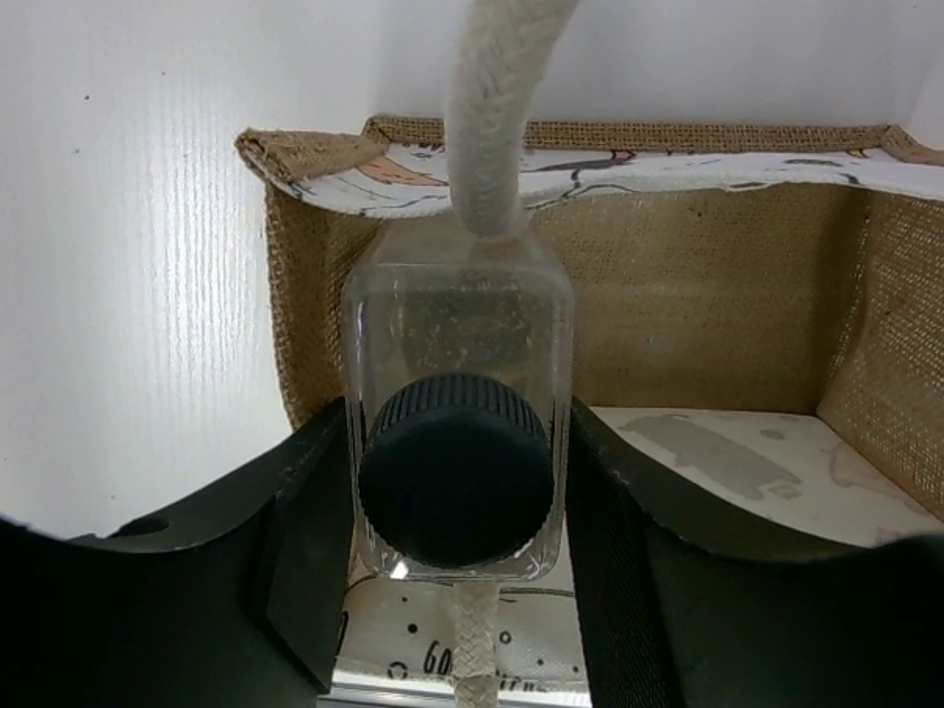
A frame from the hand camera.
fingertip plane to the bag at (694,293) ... 4.2 inches
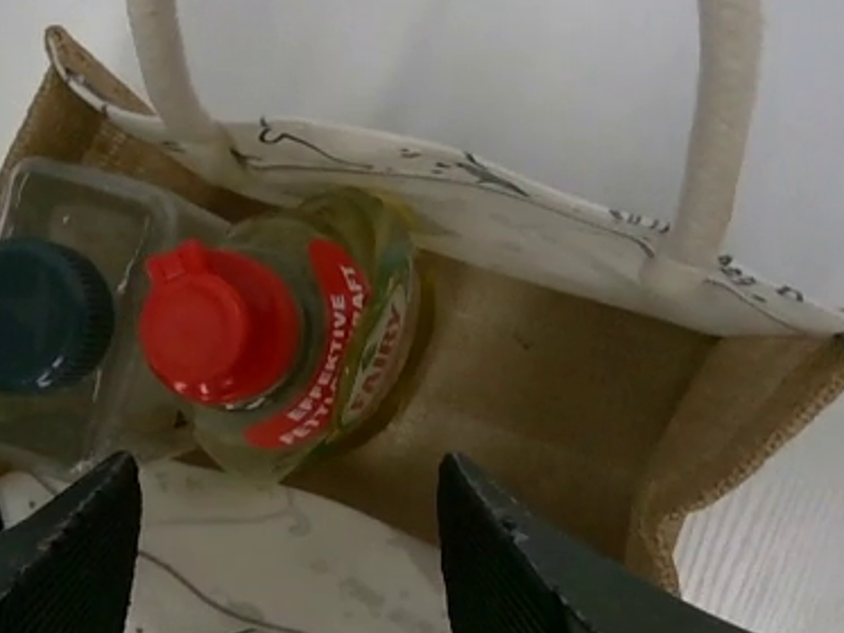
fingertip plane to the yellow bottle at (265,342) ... 1.0 inches
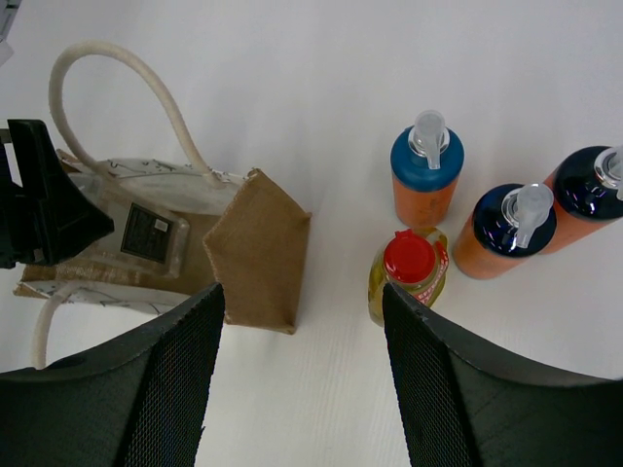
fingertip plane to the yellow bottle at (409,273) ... 1.5 inches
